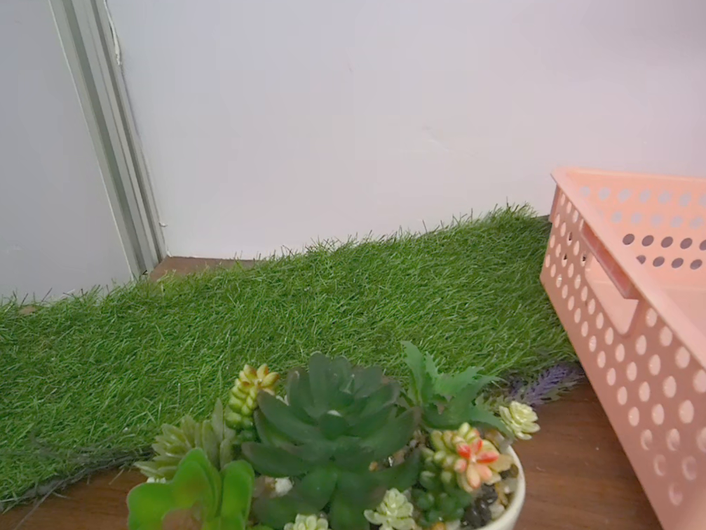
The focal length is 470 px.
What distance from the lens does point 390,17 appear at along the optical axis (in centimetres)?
43.3

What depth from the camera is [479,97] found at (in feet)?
1.466

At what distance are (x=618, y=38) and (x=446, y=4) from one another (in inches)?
5.62

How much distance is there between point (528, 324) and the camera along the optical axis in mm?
342

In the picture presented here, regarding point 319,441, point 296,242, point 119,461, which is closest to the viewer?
point 319,441

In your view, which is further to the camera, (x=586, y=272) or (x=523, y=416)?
(x=586, y=272)

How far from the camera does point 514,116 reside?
0.448m

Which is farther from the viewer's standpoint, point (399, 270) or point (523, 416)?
point (399, 270)

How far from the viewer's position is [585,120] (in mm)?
440

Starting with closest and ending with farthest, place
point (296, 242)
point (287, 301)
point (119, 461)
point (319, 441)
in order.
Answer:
point (319, 441)
point (119, 461)
point (287, 301)
point (296, 242)

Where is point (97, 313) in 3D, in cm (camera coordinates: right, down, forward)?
(-19.3, 3.6, 35.6)

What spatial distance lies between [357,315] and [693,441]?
221mm

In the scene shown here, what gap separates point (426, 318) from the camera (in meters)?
0.350

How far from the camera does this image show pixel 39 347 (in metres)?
0.316

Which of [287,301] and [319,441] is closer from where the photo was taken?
[319,441]

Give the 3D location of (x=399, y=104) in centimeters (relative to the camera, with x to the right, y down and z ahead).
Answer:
(4.4, -13.4, 45.9)

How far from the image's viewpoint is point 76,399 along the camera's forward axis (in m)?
0.280

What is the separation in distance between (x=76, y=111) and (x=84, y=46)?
5.2 centimetres

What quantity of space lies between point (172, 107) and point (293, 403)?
38.9 cm

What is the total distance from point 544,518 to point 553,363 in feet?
0.342

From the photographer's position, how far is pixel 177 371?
303mm

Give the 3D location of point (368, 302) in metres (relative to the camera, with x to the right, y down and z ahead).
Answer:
(0.012, 0.030, 0.372)

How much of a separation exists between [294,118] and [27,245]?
0.824 feet
